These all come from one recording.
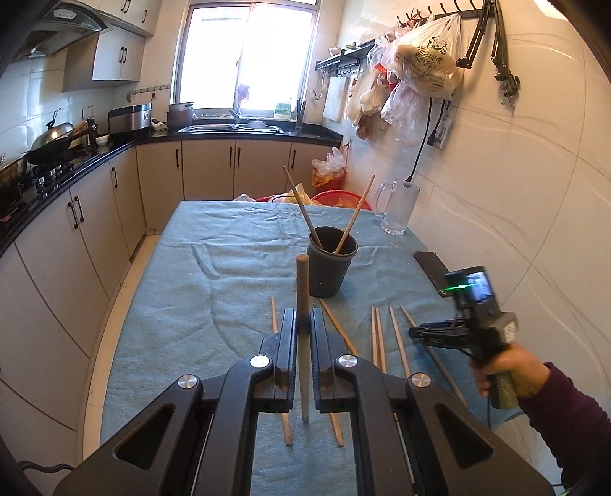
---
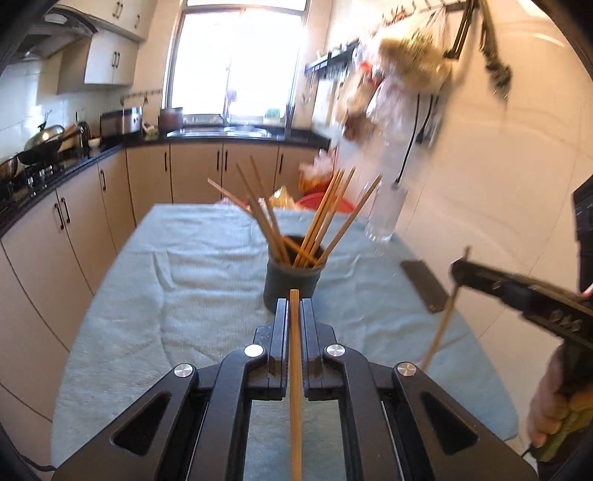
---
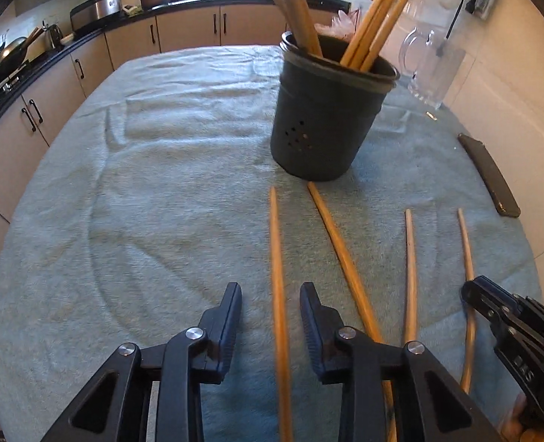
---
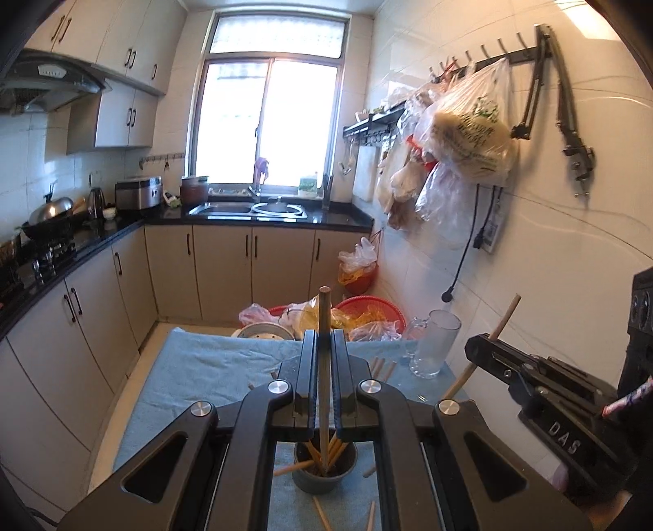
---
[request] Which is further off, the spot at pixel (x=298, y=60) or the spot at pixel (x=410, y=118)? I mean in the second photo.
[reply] the spot at pixel (x=298, y=60)
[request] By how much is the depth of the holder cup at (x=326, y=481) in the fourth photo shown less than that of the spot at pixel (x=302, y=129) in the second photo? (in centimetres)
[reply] 158.8 centimetres
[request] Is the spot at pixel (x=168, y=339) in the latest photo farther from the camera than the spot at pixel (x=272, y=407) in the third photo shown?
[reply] yes
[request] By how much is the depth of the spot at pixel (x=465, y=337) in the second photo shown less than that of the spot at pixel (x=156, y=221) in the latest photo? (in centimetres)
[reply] 93.3 centimetres
